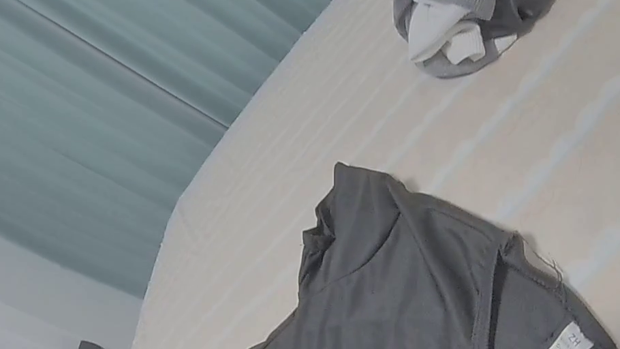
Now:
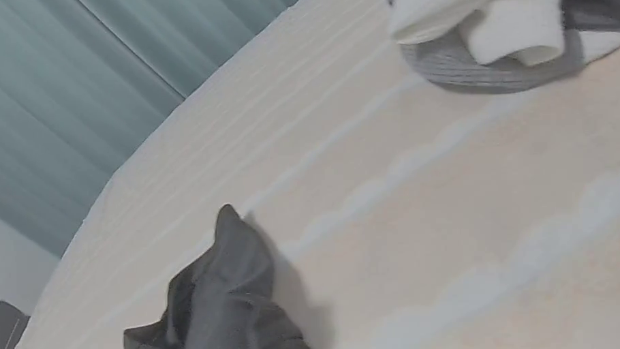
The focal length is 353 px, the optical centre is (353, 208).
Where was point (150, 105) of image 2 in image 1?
[193, 137]
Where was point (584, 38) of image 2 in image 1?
[496, 42]
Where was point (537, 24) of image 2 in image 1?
[472, 44]
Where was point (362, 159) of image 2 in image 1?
[408, 120]
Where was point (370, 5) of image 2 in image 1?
[382, 28]
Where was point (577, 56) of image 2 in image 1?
[494, 51]
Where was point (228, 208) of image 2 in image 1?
[339, 164]
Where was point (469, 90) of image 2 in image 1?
[451, 77]
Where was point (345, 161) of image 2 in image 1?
[399, 123]
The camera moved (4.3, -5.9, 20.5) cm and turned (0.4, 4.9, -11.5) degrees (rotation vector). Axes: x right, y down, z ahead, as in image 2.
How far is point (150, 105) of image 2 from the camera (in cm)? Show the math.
In image 1: (193, 137)
Lens distortion: too large to triangulate
Depth by eye ≈ 144.0 cm
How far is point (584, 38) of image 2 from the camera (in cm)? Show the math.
In image 1: (496, 42)
Lens distortion: too large to triangulate
Depth by eye ≈ 13.2 cm
